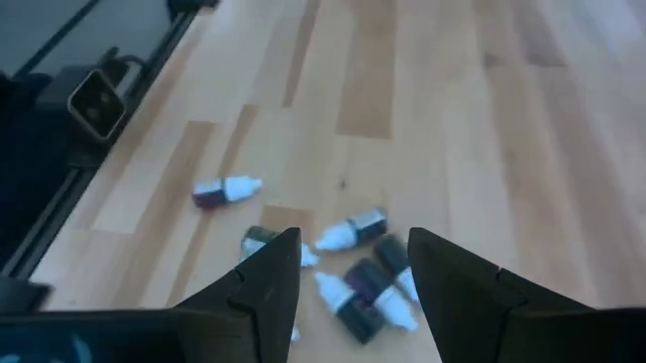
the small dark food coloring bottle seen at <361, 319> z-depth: 18 cm.
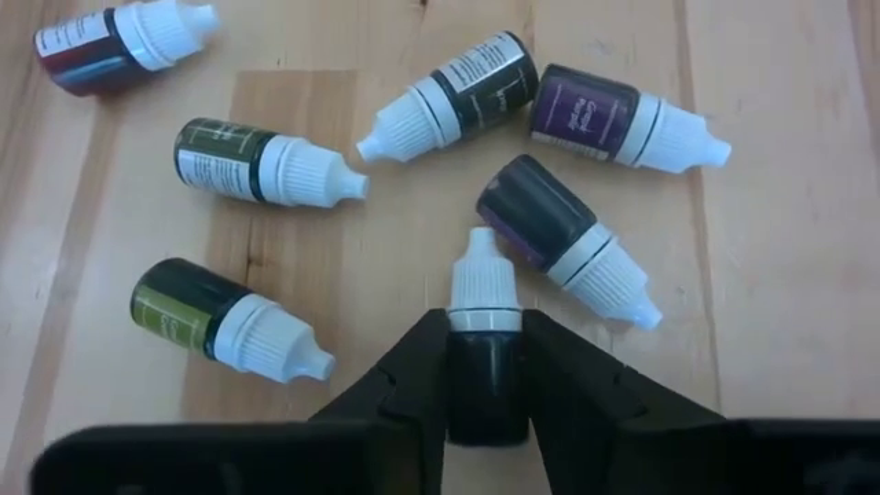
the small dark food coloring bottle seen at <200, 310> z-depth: 10 cm.
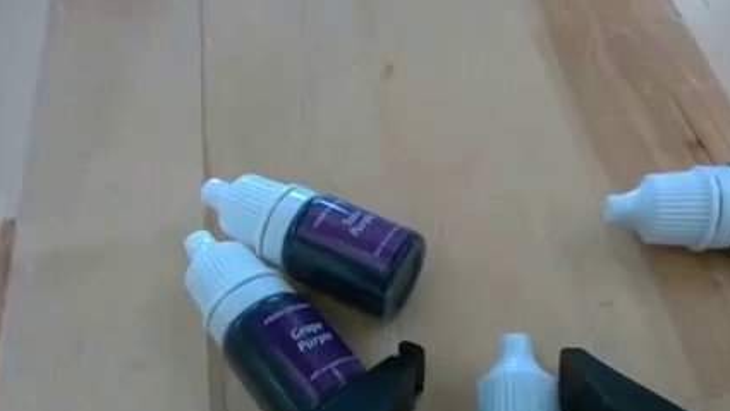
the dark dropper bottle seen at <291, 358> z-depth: 10 cm.
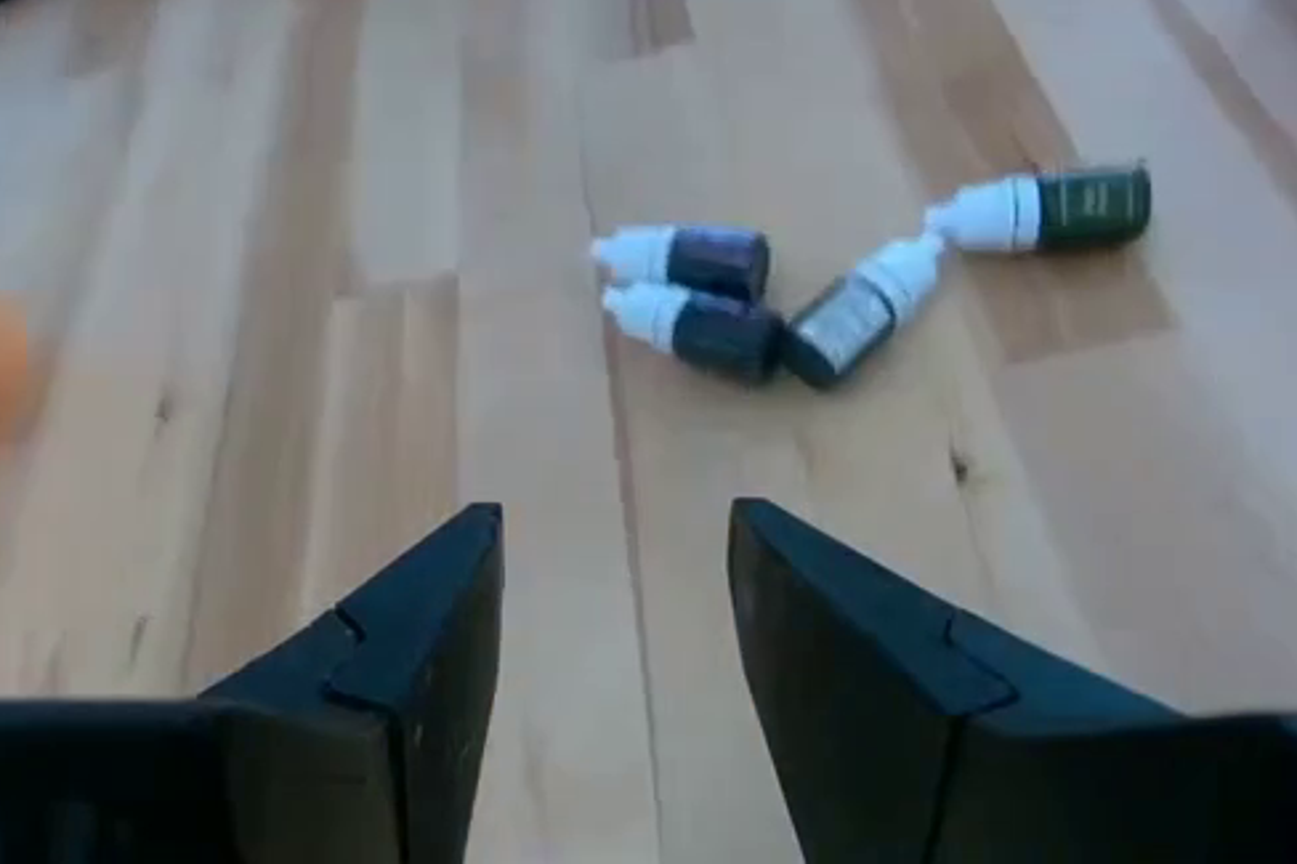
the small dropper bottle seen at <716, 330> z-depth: 21 cm.
